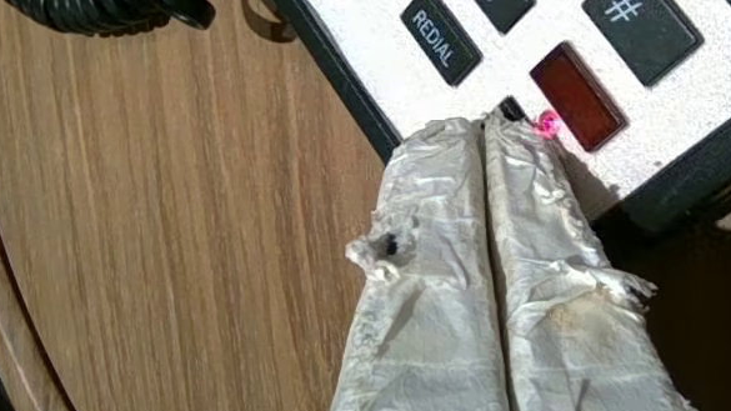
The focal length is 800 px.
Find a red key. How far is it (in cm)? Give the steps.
Pixel: (579, 95)
Endpoints: (546, 56), (608, 139)
Size in pixels = √((608 - 546)² + (139 - 56)²) = 104 px
True size ≈ 1.6 cm
Distance from the camera = focal length · true size / size in pixels = 800 · 1.6 / 104 = 12.3 cm
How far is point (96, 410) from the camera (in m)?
0.245
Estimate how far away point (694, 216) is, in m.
0.117
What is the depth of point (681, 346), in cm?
15.3
